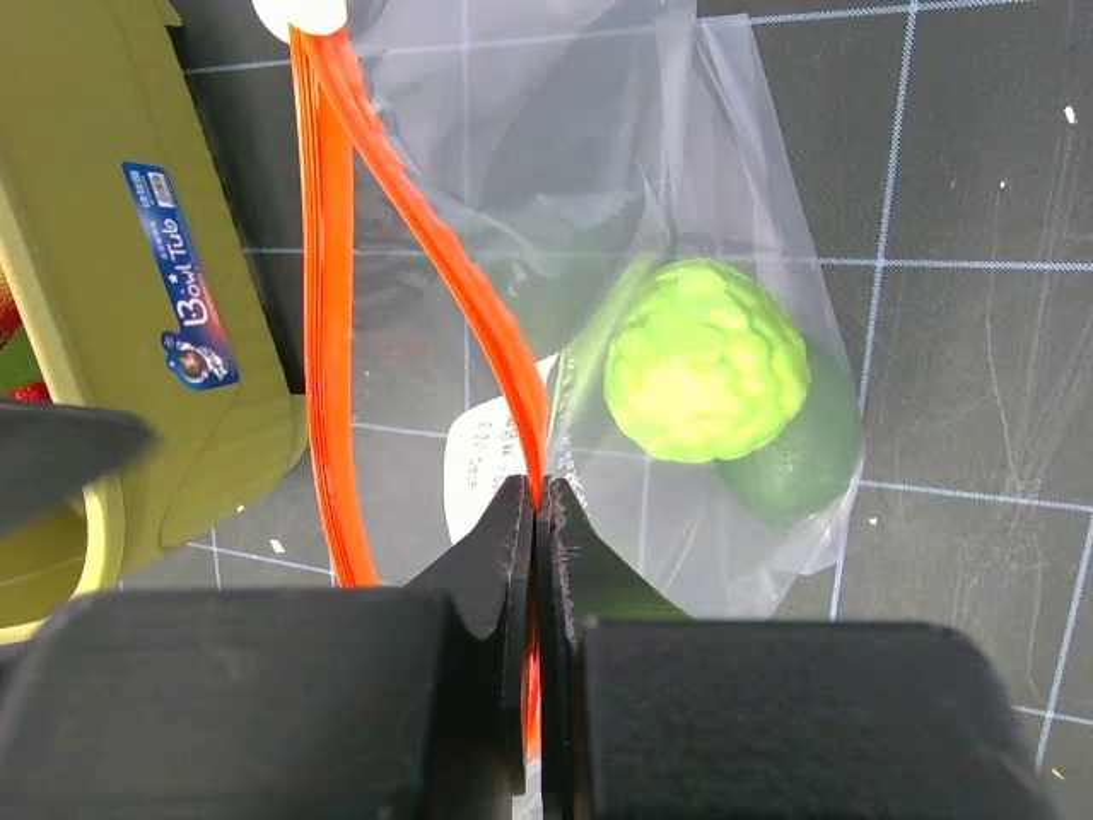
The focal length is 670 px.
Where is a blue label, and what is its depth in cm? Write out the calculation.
Location: (180, 275)
Opposite edges: (131, 161), (210, 389)
Apparent span = √((210 − 131)² + (389 − 161)²) = 241 px
Real span ≈ 11.9 cm
Distance = focal length × real span ÷ apparent span = 670 × 11.9 ÷ 241 = 33.1 cm
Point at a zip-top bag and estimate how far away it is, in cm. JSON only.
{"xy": [753, 188], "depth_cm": 32.0}
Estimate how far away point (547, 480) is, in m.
0.137
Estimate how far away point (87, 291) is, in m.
0.288
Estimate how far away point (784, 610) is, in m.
0.361
